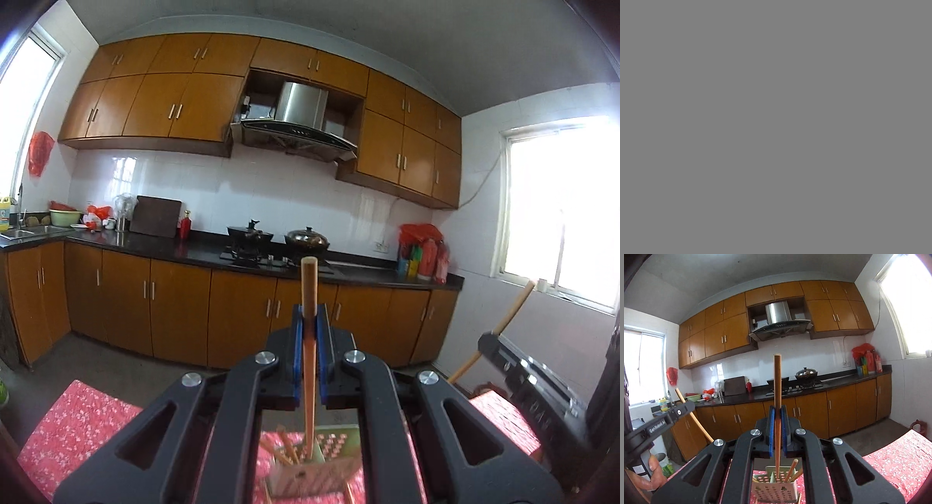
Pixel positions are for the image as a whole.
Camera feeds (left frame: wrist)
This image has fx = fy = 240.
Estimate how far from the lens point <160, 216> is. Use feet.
5.2
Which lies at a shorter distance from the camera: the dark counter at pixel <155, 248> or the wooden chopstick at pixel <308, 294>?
wooden chopstick
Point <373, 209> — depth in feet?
6.9
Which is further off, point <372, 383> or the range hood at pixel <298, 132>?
range hood at pixel <298, 132>
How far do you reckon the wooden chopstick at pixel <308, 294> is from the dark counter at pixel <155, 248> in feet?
4.9
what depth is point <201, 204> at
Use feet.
5.7
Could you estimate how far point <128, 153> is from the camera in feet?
4.9
